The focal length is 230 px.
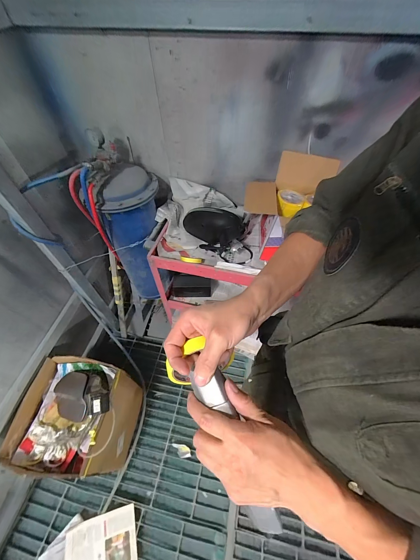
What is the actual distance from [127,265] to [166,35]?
2.614 feet

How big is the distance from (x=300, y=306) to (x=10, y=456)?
43.37 inches

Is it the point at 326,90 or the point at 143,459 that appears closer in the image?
the point at 326,90

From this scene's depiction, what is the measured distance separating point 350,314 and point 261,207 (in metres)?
0.56

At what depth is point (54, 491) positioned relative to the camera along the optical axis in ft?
3.44

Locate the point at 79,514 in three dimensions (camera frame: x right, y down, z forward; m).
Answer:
(-0.558, 0.999, 0.997)

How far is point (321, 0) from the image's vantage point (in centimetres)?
55.9

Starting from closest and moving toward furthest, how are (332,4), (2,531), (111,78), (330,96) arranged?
(332,4) → (330,96) → (111,78) → (2,531)

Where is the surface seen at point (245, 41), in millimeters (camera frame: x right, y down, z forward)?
(99, -672, 659)

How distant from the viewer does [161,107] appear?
830 millimetres

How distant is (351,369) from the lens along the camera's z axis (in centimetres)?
23.2

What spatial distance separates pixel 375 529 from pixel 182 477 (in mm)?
1140

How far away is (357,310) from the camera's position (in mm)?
245

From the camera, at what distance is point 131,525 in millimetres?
975

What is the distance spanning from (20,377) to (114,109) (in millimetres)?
1094

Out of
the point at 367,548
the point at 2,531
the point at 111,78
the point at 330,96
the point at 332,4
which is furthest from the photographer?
the point at 2,531

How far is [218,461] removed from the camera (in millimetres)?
239

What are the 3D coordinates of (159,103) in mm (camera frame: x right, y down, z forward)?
(-179, -621, 820)

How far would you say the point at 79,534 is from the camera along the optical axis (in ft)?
3.11

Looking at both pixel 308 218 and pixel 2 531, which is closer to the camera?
pixel 308 218

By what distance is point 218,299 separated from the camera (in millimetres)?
1183

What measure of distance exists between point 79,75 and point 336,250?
105.9 cm
